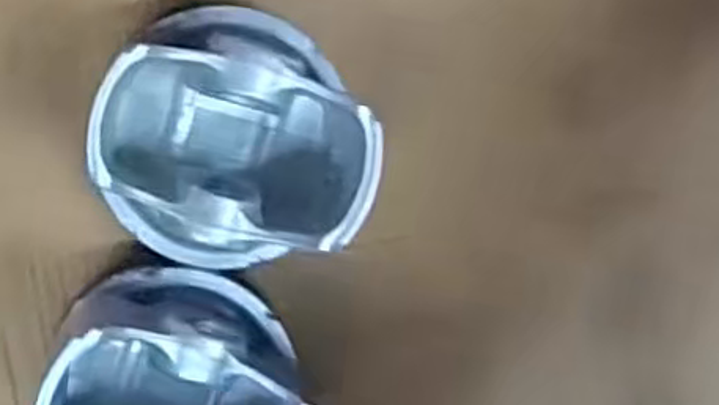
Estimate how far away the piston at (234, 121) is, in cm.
31.0
